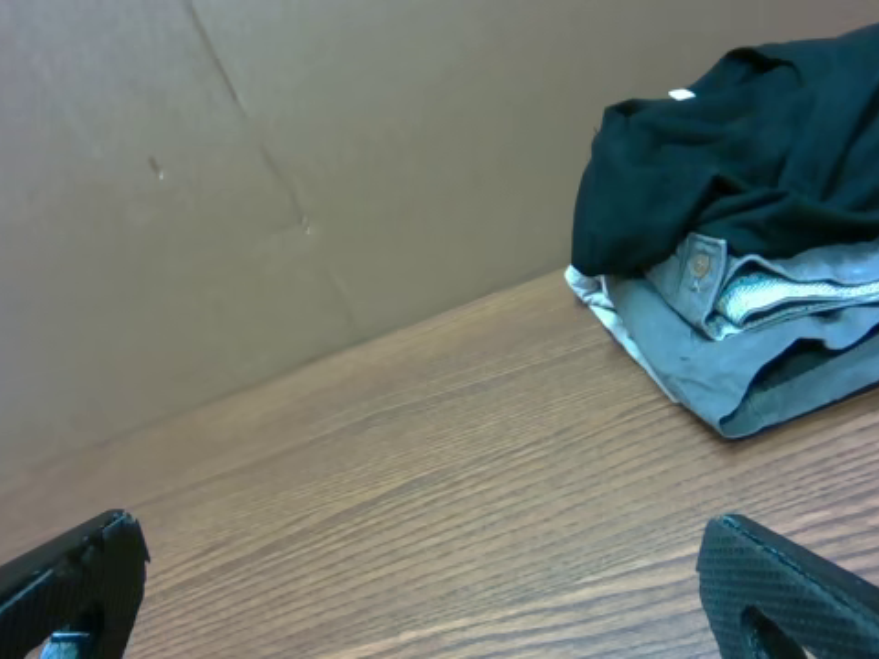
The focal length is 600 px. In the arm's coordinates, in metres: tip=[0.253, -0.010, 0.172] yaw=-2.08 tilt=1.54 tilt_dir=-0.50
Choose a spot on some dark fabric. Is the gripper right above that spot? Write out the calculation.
Dark fabric: at (779, 163)
Where the gripper would land: below the image
Error right in the image ≈ 0.204 m
Error up in the image ≈ 0.303 m
Image right, in the arm's axes = (cos(yaw), sin(yaw)) = (cos(-2.08), sin(-2.08)) = (-0.487, -0.873)
Image up, in the arm's axes = (-sin(yaw), cos(yaw)) = (0.873, -0.487)
Move = error right * image right + error up * image up = 0.204 * (-0.487, -0.873) + 0.303 * (0.873, -0.487) = (0.165, -0.326) m
Target = tip + move = (0.253, -0.010) + (0.165, -0.326) = (0.418, -0.336) m
Distance to move = sqrt(0.165^2 + (-0.326)^2) = 0.365 m
Lined up (within 0.02 m)? 0.365 >= 0.02, so no
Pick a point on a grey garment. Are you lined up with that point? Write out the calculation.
Grey garment: at (733, 293)
Where the gripper would land: below the image
Error right in the image ≈ 0.143 m
Error up in the image ≈ 0.246 m
Image right, in the arm's axes = (cos(yaw), sin(yaw)) = (cos(-2.08), sin(-2.08)) = (-0.487, -0.873)
Image up, in the arm's axes = (-sin(yaw), cos(yaw)) = (0.873, -0.487)
Move = error right * image right + error up * image up = 0.143 * (-0.487, -0.873) + 0.246 * (0.873, -0.487) = (0.145, -0.245) m
Target = tip + move = (0.253, -0.010) + (0.145, -0.245) = (0.398, -0.255) m
Distance to move = sqrt(0.145^2 + (-0.245)^2) = 0.285 m
Lined up (within 0.02 m)? 0.285 >= 0.02, so no
